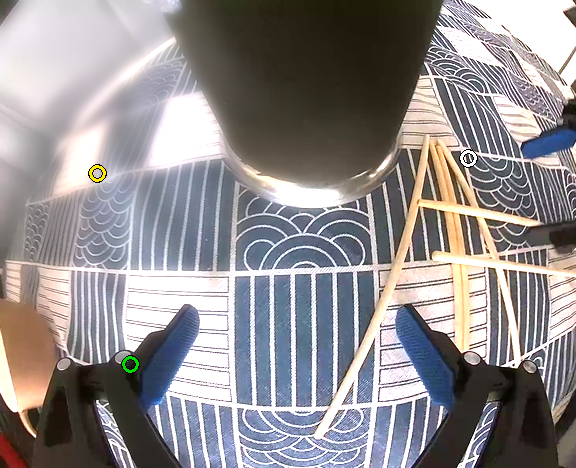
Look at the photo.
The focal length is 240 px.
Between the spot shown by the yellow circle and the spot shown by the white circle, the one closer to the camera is the spot shown by the white circle.
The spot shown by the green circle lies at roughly 6.4 cm from the camera.
